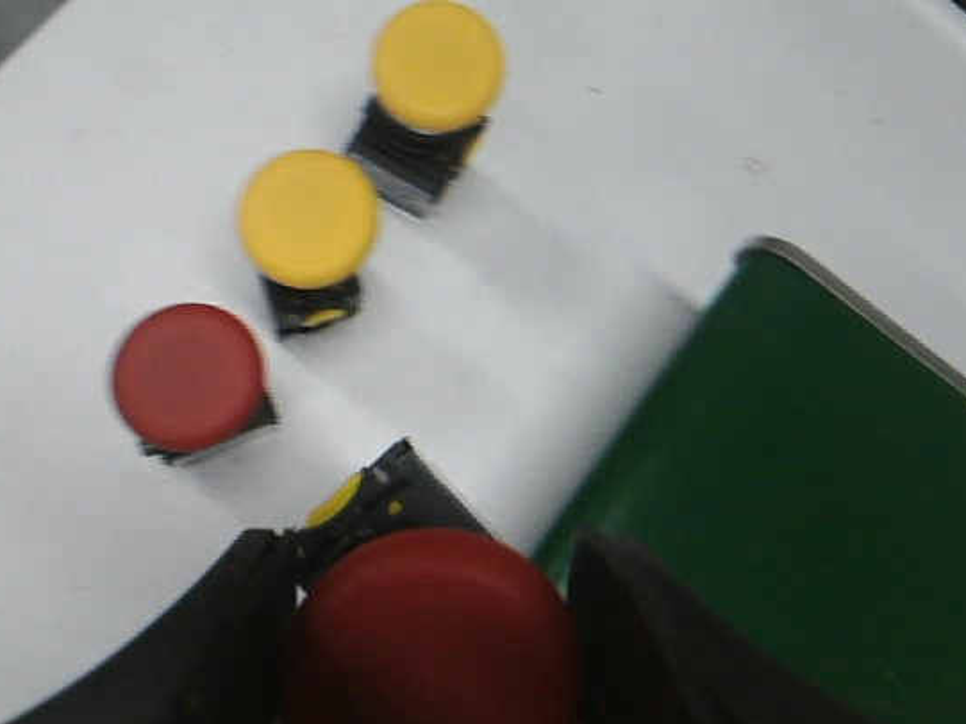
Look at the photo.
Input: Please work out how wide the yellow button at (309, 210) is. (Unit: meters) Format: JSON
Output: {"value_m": 0.036}
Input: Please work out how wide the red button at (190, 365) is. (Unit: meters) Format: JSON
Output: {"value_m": 0.037}
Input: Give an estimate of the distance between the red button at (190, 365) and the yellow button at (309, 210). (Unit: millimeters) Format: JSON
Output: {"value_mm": 52}
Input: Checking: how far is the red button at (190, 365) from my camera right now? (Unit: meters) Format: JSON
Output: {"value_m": 0.224}
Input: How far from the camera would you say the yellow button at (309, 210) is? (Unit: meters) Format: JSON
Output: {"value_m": 0.235}
